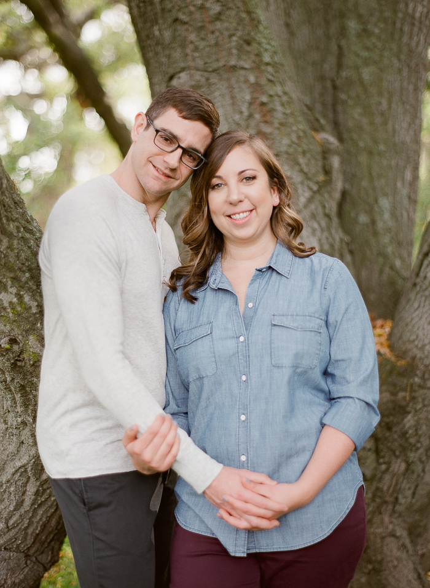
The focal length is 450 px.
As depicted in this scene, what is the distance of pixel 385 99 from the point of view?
3740 millimetres

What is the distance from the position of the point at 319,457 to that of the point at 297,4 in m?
3.72

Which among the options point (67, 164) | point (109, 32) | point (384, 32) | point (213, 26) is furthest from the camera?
point (67, 164)

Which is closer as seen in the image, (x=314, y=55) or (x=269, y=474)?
(x=269, y=474)

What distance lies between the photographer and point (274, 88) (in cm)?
313

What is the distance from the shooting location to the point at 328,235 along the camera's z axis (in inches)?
126

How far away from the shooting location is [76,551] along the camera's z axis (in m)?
1.88

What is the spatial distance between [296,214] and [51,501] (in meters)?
1.98

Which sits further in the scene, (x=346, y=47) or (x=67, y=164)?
(x=67, y=164)

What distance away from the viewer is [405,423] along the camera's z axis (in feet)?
9.34

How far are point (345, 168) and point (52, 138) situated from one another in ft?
20.6

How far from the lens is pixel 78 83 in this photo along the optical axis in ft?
20.3

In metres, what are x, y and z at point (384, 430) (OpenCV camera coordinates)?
(1.09, 0.87, 2.91)

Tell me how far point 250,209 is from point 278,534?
1.40 metres

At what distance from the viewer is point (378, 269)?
11.9ft

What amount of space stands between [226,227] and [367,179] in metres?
2.08

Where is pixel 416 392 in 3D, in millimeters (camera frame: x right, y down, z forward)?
(1261, 612, 2830)

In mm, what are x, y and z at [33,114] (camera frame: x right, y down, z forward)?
(-3481, -3434, 8688)

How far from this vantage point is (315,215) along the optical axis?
3.17m

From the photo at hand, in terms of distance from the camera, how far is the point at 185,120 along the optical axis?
2059 millimetres

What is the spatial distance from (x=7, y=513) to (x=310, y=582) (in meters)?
1.52

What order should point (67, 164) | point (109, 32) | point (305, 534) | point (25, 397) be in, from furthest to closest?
point (67, 164), point (109, 32), point (25, 397), point (305, 534)
